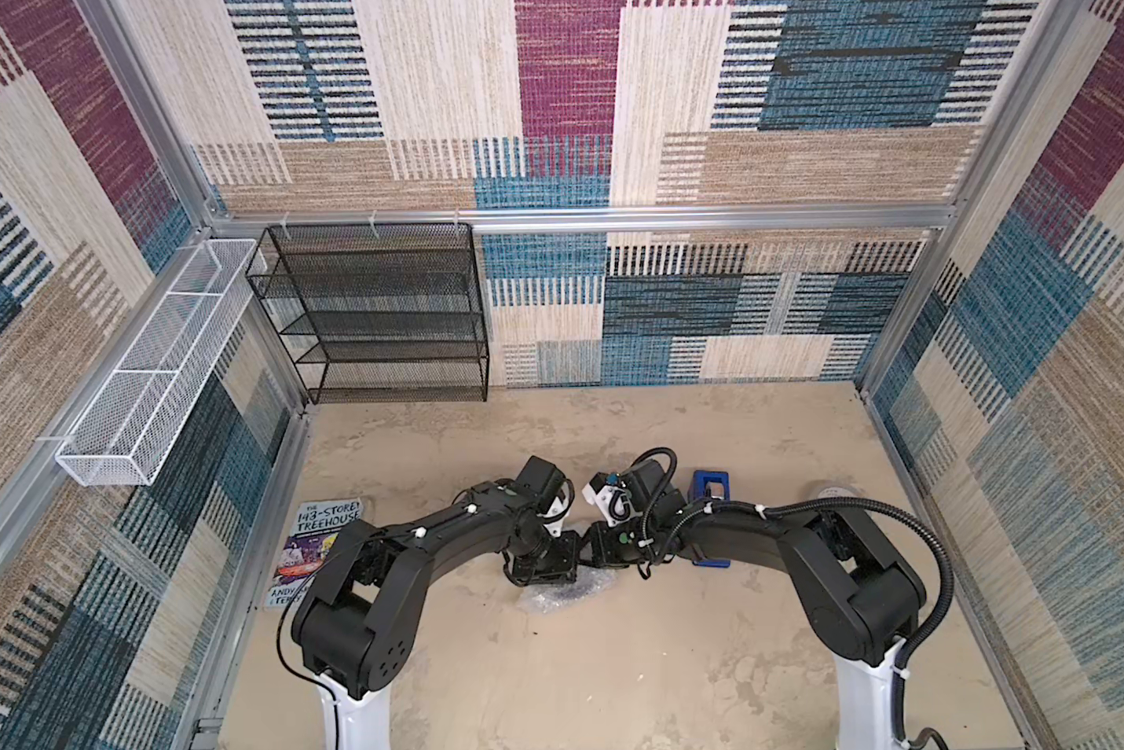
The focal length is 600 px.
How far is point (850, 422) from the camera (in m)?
1.185
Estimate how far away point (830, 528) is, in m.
0.594
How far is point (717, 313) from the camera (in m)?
1.147
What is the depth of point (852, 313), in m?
1.141
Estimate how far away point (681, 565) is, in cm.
97.1
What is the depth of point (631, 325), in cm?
115.8
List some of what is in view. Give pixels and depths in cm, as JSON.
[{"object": "black mesh shelf rack", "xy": [391, 312], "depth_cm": 112.6}]
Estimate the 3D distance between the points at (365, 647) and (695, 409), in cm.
86.3
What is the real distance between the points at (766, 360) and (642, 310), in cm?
30.2
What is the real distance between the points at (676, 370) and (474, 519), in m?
0.725
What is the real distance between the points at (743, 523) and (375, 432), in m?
0.779
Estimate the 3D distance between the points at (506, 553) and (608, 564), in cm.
16.2
